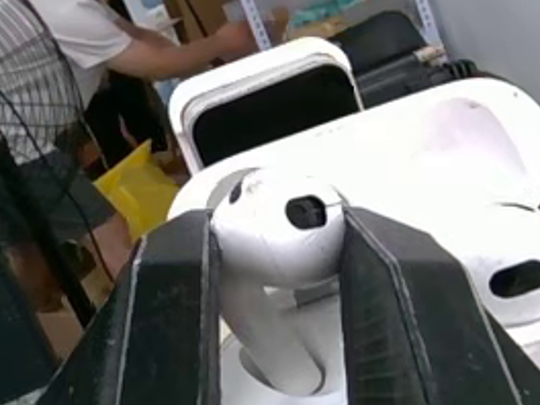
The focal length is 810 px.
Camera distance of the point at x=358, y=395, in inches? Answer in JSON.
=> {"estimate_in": 3.4}
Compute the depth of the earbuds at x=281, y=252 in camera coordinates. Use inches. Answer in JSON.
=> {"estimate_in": 3.8}
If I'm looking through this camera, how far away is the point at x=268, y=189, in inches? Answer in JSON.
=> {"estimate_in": 4.0}
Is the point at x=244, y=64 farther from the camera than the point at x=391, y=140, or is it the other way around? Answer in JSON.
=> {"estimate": "point at x=244, y=64"}
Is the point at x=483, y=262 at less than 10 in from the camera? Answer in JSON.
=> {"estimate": true}
